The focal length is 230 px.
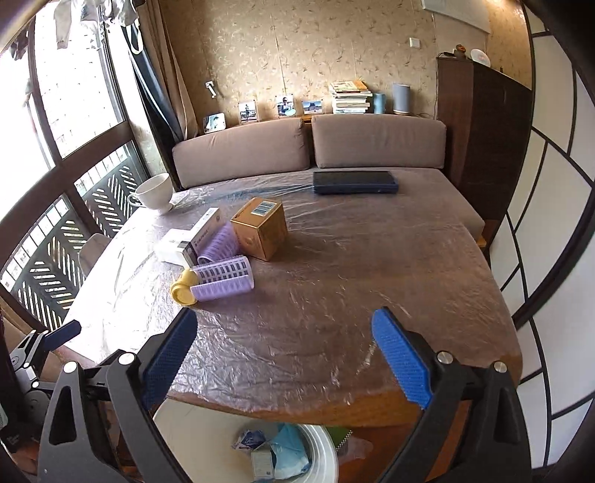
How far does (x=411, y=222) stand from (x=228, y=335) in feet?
0.970

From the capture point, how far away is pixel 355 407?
0.511ft

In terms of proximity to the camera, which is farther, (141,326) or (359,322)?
(141,326)

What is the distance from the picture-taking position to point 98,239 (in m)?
0.938

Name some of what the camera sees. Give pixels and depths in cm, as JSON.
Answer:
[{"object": "brown box", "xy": [260, 230], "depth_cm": 26.6}, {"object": "yellow lid", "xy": [180, 292], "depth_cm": 24.7}]

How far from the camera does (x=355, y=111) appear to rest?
1.291 metres

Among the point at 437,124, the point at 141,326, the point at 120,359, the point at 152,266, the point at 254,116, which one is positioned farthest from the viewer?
the point at 254,116

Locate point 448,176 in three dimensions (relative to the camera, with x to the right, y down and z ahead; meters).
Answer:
(1.214, -0.548, 1.332)

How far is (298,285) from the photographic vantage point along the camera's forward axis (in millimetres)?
264

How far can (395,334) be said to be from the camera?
0.278 ft

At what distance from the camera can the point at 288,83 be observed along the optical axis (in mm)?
1313

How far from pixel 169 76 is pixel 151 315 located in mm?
1567

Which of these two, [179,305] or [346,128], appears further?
[346,128]

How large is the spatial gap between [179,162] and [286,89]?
0.932m

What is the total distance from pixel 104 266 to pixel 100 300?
0.309 ft

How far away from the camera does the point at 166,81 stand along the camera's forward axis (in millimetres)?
1046

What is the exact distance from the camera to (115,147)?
107.5 cm

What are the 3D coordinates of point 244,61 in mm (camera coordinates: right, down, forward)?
(-297, -1328, 1193)
